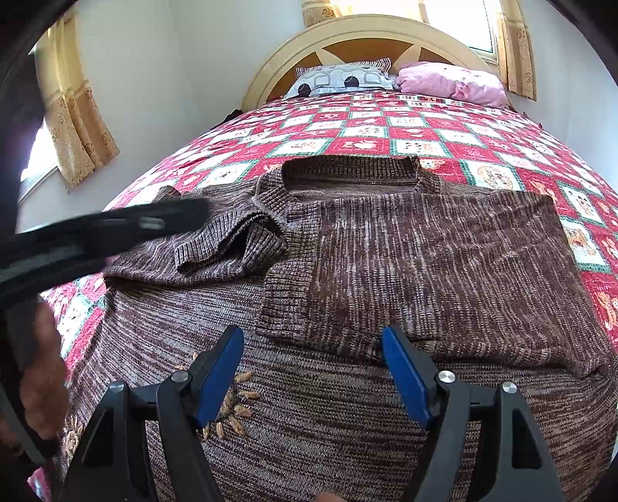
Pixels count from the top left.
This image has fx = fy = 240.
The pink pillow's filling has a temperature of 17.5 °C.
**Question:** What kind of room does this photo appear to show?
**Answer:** A bedroom

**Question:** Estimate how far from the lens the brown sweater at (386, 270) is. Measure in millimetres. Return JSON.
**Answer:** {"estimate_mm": 137}

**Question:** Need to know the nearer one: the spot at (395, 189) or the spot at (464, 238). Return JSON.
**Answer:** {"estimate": "spot at (464, 238)"}

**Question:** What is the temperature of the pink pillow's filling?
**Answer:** 17.5 °C

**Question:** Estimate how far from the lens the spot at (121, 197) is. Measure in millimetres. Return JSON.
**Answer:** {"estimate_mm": 467}

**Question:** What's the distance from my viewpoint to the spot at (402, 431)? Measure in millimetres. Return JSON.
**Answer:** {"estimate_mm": 77}

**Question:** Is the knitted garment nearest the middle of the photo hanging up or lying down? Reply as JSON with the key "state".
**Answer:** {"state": "lying down"}

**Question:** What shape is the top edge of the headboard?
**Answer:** The top edge of the headboard is a rounded arch.

